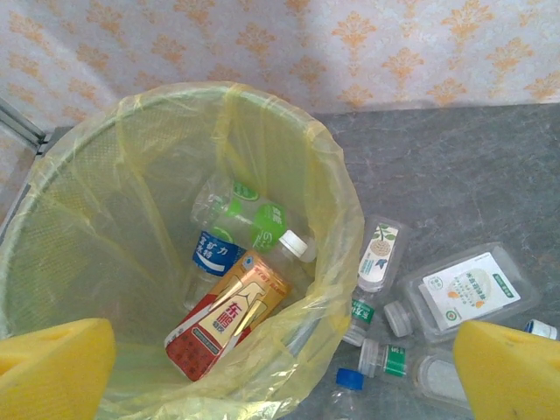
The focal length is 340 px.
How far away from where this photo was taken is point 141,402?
0.207 m

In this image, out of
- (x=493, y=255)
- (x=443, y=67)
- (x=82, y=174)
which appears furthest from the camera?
(x=443, y=67)

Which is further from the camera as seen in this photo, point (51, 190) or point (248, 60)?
point (248, 60)

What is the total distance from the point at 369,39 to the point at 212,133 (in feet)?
0.956

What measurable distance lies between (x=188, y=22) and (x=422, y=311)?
49.7cm

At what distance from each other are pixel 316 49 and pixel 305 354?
446mm

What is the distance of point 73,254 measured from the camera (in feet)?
1.051

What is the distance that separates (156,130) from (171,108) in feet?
0.105

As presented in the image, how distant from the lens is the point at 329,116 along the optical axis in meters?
0.614

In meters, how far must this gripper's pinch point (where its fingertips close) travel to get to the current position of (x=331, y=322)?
0.136

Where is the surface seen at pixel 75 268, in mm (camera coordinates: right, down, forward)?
(-196, 58, 320)

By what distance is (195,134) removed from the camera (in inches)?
13.48

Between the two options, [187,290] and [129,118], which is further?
[187,290]

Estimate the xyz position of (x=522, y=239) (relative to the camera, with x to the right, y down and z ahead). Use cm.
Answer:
(32.2, 4.3, 45.6)

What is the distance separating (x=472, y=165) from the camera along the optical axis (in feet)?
1.699

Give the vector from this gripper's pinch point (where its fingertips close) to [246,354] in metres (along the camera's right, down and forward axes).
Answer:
(-0.022, 0.051, 0.107)

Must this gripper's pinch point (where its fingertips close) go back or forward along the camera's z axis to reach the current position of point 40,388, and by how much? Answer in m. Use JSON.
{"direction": "back", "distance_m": 0.026}

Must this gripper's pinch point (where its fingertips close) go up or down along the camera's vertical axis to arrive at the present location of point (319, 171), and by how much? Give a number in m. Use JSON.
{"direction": "up", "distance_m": 0.060}

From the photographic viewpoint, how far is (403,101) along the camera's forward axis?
57.4 cm

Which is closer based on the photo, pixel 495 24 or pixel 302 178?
pixel 302 178

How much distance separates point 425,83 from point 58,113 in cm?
71.9

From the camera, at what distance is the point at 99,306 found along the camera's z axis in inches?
13.20

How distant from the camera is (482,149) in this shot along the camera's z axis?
52.7 centimetres

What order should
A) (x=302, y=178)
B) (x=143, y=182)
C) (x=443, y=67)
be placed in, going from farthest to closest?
1. (x=443, y=67)
2. (x=143, y=182)
3. (x=302, y=178)

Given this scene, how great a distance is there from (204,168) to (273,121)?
0.146 metres

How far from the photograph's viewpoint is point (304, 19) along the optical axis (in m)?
0.465

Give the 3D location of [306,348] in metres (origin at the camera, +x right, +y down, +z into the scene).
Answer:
(0.013, 0.081, 0.194)
